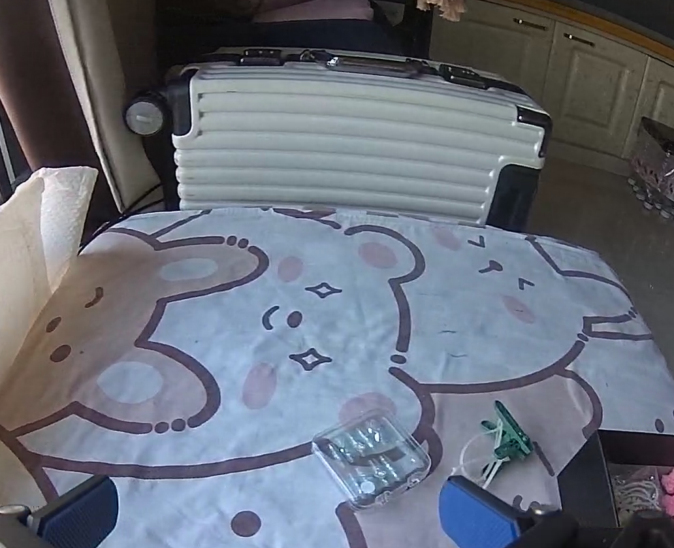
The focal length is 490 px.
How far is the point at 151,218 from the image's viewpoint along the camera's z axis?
0.589 m

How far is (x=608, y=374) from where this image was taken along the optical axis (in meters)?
0.422

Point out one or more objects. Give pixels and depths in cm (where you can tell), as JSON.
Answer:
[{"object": "clear case", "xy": [371, 460]}, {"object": "bear-print cloth", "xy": [345, 315], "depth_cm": 46.9}, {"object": "green clip", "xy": [509, 445], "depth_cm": 35.5}]

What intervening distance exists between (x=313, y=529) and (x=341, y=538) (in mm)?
20

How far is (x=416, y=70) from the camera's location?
1.922ft

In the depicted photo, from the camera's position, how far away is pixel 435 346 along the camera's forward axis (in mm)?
446

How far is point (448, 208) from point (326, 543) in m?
0.459

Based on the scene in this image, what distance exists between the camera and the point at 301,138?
22.74 inches

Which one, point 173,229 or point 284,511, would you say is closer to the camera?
point 284,511

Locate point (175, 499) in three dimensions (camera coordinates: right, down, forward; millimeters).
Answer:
(-115, 161, 309)

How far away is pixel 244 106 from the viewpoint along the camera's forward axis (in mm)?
547

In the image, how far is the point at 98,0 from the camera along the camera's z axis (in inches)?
16.39

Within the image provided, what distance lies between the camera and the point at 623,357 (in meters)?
0.437

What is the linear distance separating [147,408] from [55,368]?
0.114m

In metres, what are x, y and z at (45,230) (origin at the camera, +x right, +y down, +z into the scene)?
(-0.305, -0.055, 0.450)

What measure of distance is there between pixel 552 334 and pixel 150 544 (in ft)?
1.378

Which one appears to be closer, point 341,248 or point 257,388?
point 257,388
